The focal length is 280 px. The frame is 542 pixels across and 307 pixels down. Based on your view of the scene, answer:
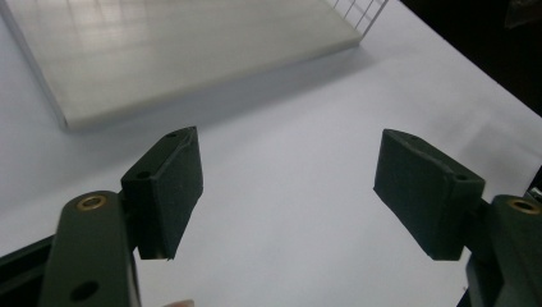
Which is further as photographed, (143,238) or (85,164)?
(85,164)

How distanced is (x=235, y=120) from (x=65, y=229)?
0.217 m

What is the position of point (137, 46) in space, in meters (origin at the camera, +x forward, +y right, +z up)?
(0.265, -0.127, 0.102)

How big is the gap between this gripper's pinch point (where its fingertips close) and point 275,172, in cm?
14.3

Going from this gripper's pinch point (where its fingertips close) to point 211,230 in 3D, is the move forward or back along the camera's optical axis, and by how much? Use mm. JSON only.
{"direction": "forward", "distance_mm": 96}

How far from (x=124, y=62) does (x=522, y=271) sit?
28.8cm

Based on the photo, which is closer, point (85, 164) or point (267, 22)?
point (85, 164)

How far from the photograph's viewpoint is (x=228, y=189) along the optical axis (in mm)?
231

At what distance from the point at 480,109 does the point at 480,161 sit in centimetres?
12.3

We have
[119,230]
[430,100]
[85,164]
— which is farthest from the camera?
[430,100]

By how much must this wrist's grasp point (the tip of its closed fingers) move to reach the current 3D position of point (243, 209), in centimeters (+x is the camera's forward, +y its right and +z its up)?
(11.4, -3.2, -3.9)

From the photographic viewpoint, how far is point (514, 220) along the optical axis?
0.206ft

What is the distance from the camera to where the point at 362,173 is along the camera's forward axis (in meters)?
0.288

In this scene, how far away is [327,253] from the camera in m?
0.228

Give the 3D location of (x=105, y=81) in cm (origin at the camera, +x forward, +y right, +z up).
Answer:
(23.4, -14.0, 6.1)

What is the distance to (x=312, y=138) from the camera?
291 millimetres

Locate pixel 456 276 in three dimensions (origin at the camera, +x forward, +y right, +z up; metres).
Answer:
(0.255, 0.174, -0.115)

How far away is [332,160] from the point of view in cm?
28.4

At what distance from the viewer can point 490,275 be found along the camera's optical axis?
6.4cm

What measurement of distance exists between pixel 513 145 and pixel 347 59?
10.89 inches

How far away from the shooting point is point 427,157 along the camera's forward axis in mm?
83

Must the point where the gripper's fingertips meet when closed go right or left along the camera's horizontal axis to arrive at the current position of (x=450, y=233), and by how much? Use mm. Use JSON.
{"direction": "right", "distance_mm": 40}

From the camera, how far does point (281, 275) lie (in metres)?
0.206

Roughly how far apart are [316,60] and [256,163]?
7.38 inches

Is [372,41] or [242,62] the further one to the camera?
[372,41]

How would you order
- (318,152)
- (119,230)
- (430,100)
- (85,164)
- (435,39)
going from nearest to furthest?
(119,230) → (85,164) → (318,152) → (430,100) → (435,39)
